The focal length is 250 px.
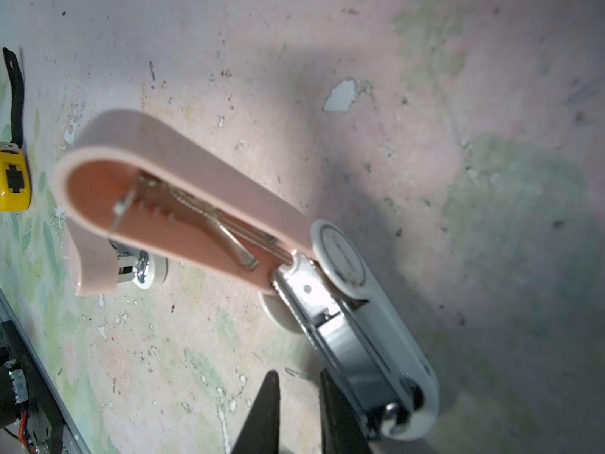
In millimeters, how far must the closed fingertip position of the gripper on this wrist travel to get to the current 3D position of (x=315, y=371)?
12

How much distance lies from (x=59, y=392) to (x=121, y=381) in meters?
0.149

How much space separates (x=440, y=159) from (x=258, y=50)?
84 mm

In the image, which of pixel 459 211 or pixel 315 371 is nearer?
pixel 459 211

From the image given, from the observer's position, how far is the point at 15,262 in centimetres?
31.7

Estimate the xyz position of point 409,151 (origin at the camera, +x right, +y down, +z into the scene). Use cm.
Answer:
(3.3, -2.2, 8.1)

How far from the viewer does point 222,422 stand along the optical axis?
12.9 cm

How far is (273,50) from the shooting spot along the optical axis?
0.348ft

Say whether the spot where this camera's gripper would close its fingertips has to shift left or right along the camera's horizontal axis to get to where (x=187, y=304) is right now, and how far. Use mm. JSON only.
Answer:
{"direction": "left", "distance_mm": 61}

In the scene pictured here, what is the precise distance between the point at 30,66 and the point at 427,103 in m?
0.367

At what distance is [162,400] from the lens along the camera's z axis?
15.7cm

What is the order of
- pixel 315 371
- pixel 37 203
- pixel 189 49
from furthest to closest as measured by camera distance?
1. pixel 37 203
2. pixel 189 49
3. pixel 315 371

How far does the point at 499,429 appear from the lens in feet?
0.232

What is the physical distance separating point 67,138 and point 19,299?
251 mm

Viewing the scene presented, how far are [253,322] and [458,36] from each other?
0.392ft

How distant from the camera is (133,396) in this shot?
176 mm

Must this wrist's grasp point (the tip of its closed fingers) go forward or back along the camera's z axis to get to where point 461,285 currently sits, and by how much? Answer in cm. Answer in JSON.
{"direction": "back", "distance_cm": 1.7}

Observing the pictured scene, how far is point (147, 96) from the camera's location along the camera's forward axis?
152 mm

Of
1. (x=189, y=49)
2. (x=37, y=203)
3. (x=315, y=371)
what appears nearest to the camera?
(x=315, y=371)

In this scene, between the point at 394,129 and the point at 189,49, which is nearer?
the point at 394,129

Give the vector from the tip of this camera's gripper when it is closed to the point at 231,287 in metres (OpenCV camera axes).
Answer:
(-0.031, -0.026, 0.030)

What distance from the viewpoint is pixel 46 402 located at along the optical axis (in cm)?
25.7

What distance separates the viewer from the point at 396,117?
3.27 inches

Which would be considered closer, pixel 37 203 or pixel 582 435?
pixel 582 435

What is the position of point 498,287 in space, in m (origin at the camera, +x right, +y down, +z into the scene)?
(0.053, 0.016, 0.071)

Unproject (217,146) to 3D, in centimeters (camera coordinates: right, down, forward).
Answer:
(-4.1, -3.6, 12.4)

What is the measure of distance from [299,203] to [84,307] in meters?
0.229
